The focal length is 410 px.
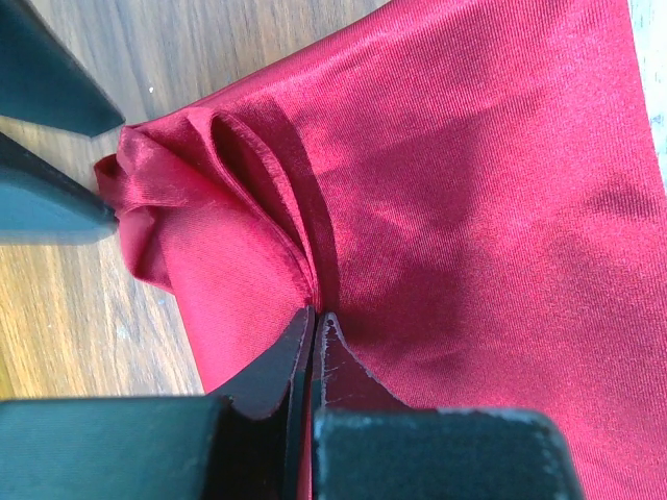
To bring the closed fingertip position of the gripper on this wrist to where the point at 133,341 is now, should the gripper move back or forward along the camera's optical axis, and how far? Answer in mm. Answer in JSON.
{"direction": "forward", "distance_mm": 51}

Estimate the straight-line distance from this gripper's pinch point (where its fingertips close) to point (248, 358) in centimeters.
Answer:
3.3

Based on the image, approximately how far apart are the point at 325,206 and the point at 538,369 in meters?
0.085

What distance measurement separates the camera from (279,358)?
9.7 cm

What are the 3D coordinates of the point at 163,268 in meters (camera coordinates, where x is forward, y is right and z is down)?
(0.164, -0.072, 0.006)

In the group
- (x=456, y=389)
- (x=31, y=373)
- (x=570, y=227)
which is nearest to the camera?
(x=570, y=227)

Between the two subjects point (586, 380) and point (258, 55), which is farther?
point (258, 55)

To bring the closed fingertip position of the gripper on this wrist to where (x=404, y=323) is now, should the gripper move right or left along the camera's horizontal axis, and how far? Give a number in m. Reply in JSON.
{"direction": "right", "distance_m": 0.030}

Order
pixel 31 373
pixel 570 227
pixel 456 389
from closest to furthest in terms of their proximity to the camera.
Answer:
pixel 570 227 < pixel 456 389 < pixel 31 373

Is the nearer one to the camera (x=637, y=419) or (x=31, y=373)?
(x=637, y=419)

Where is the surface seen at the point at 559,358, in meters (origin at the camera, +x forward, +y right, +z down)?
(0.123, 0.067, 0.032)

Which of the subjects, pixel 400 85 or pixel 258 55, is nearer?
pixel 400 85

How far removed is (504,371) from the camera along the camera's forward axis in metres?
0.130

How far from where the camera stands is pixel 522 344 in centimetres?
12.6

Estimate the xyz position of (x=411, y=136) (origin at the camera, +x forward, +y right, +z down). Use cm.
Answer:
(12.3, 2.1, -3.5)

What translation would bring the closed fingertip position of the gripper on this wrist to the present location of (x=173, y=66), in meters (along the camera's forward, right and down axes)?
(0.008, -0.057, -0.097)

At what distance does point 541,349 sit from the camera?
0.408 feet

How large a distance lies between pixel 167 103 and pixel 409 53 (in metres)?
0.100

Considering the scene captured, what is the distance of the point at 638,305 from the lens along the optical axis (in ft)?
0.365

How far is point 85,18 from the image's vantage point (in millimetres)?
168

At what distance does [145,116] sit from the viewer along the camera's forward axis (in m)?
0.167

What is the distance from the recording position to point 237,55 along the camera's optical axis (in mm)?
145

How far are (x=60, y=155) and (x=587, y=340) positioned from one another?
22.9 centimetres

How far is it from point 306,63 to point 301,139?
23 mm

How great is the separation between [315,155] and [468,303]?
0.226 feet

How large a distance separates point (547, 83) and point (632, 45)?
0.066ft

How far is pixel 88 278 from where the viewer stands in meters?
0.202
